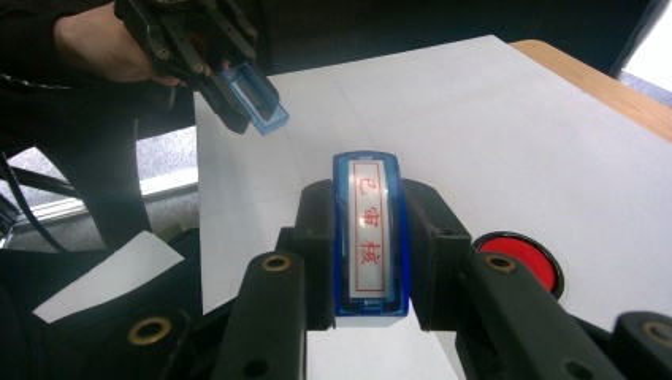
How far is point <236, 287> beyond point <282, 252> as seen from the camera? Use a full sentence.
The distance from the camera to point <236, 287> minus the distance to point <282, 252> comes out to 204 mm.
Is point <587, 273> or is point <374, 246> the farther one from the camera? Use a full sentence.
Checking point <587, 273> against point <374, 246>, the farther from the camera turns out to be point <587, 273>.
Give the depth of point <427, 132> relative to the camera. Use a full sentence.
The estimated depth of point <427, 132> from the camera is 407 mm.
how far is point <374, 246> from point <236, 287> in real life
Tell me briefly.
Straight-line distance, point <236, 287> to point <374, 246>: 218 mm.
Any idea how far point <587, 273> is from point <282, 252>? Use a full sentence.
The distance from point <587, 273> to point <282, 252> is 293 mm.
